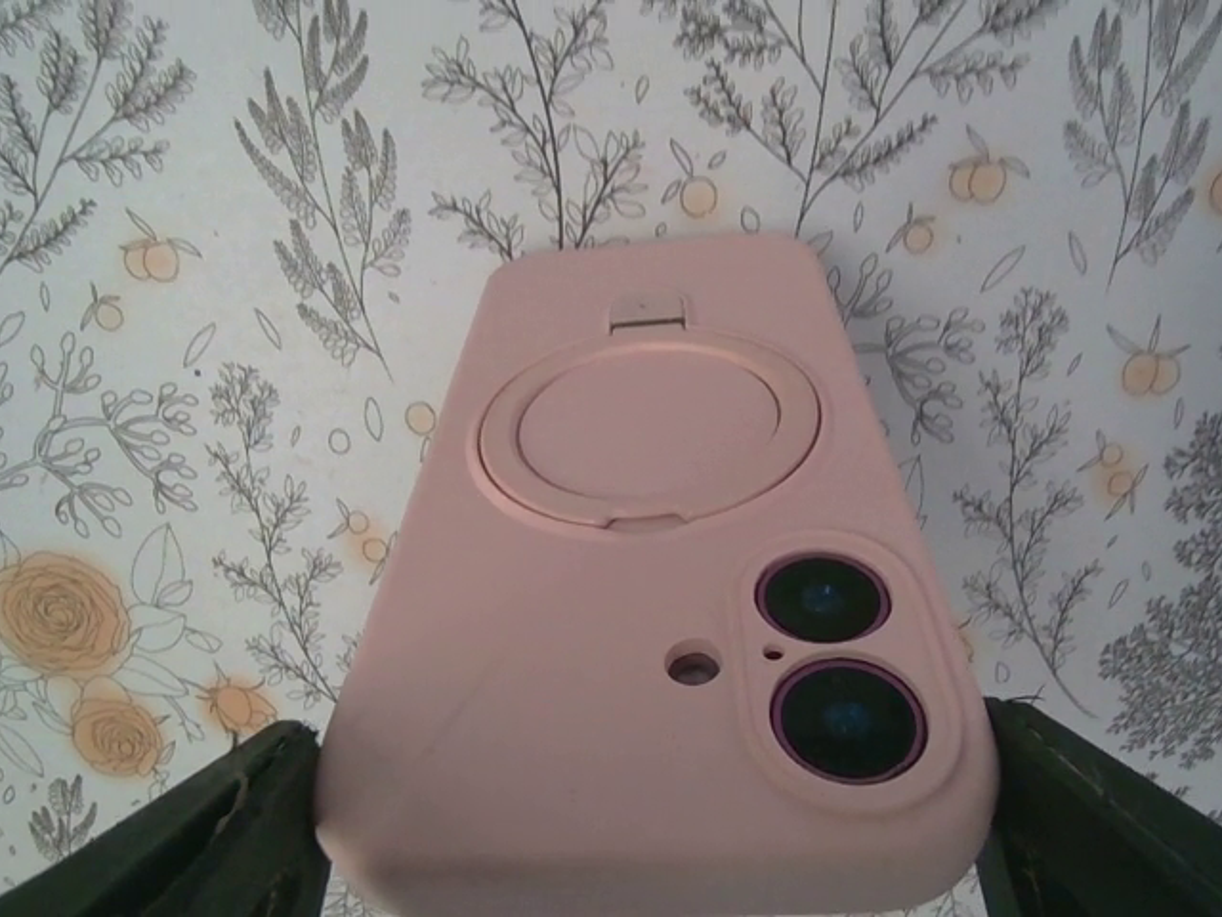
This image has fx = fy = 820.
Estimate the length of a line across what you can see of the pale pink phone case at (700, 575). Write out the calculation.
Real size: about 6.8 cm
Edge pixels: (384, 575), (936, 575)
Apparent size = 936 - 384 = 552 px
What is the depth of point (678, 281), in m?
0.17
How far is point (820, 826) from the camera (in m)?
0.07
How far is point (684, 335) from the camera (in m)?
0.15
